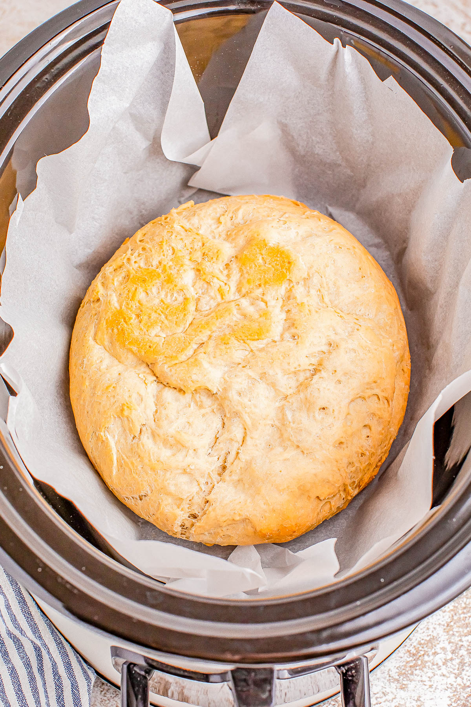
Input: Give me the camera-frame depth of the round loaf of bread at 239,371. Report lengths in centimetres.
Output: 41.7 centimetres
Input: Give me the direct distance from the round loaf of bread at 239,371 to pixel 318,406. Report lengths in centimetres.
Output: 4.4 centimetres
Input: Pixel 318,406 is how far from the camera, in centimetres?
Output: 41.2 centimetres
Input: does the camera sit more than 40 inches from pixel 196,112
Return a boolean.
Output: false
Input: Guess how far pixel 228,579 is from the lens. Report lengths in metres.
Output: 0.371 metres
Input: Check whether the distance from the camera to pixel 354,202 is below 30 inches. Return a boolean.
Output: true
